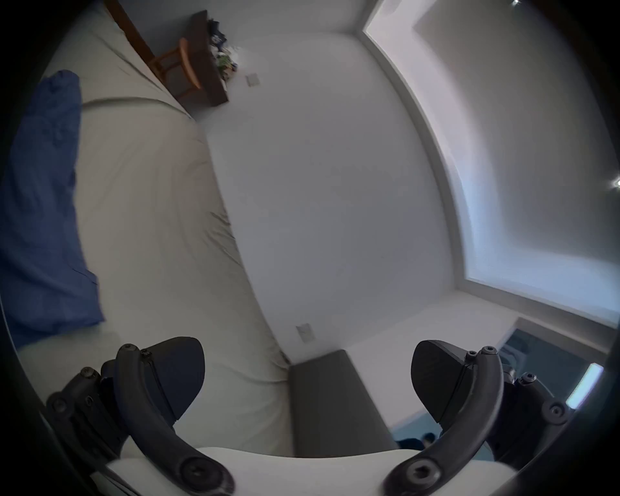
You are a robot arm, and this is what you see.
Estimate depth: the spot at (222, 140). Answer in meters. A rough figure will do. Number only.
1.1
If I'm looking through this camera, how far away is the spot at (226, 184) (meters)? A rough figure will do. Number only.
1.2
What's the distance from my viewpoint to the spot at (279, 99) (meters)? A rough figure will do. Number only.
1.1
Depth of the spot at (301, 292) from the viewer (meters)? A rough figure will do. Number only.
1.3
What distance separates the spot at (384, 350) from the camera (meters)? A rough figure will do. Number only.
1.2
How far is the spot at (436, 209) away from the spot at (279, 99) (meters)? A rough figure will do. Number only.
1.7
